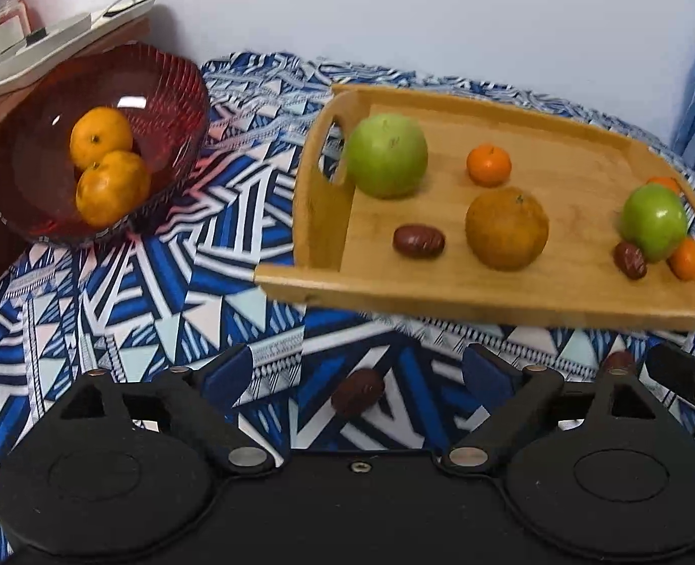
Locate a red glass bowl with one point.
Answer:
[161,75]

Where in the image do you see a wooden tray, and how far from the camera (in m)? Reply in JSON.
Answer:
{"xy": [463, 303], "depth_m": 0.192}

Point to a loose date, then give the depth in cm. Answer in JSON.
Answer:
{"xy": [358, 391], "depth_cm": 17.4}

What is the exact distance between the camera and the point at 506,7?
40.2 centimetres

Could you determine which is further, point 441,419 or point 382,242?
point 382,242

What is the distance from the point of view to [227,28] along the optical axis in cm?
48.3

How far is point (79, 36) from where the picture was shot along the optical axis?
0.957 ft

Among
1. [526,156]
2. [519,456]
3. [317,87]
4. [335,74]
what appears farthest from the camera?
[335,74]

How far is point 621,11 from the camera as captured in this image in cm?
34.6

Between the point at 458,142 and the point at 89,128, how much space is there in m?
0.340

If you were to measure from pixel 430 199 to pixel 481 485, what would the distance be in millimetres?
233

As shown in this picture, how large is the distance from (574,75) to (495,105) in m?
0.289

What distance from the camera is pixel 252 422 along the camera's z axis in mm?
183

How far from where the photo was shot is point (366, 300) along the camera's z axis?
7.87 inches

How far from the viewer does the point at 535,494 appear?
48 mm

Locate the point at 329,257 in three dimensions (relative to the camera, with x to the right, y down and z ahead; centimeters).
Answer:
(-1.1, -1.4, 22.1)

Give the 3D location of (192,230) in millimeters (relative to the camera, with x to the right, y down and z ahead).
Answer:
(-116, -37, 262)

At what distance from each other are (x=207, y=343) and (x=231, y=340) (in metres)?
0.015

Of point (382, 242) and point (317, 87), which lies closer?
point (382, 242)

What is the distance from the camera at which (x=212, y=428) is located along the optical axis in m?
0.072
